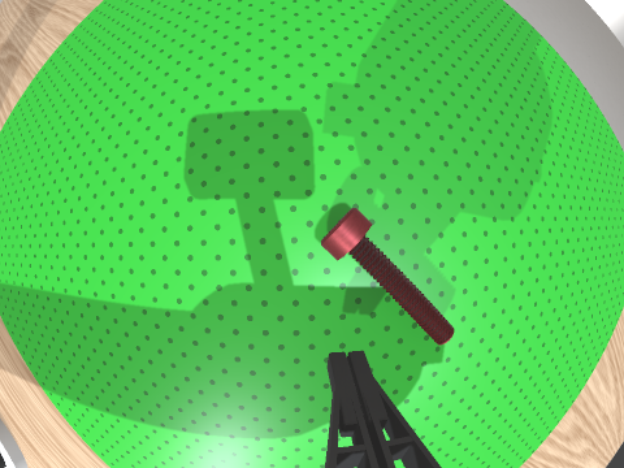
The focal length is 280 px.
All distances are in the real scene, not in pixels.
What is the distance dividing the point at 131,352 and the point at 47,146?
5.52 inches

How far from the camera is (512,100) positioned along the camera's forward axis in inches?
4.66

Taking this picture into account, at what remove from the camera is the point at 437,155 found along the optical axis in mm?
115

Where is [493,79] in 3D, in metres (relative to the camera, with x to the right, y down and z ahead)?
(0.107, -0.086, 0.119)

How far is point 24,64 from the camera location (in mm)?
113

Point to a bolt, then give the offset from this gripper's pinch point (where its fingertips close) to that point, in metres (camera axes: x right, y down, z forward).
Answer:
(385, 273), offset (0.014, -0.031, 0.004)

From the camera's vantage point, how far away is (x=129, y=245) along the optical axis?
109 millimetres

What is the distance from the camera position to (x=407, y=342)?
0.110 meters

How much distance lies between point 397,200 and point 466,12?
148mm

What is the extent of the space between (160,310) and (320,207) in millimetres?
84

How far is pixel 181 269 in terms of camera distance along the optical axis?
109mm

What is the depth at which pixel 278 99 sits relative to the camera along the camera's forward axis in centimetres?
11.4

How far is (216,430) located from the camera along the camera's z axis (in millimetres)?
106

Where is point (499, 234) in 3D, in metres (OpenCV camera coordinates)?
(0.092, 0.000, 0.114)

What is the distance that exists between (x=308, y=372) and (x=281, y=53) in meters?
0.148
